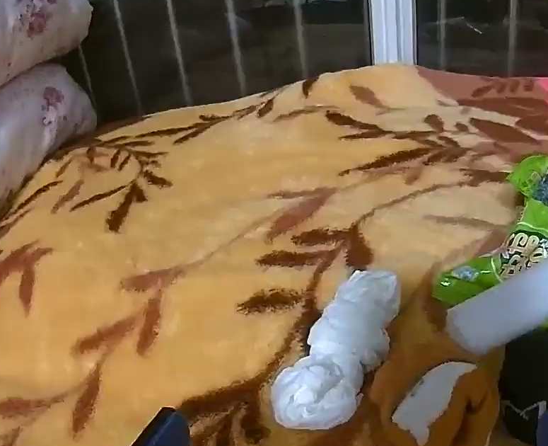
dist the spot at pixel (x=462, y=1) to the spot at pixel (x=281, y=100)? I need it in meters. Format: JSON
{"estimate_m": 0.329}

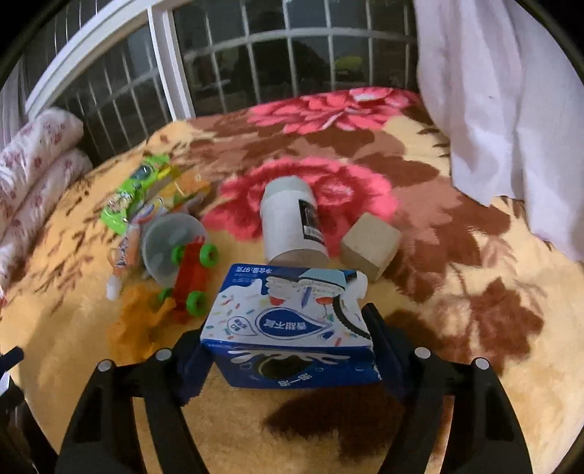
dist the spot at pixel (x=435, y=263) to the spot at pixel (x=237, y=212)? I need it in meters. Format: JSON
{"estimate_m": 0.203}

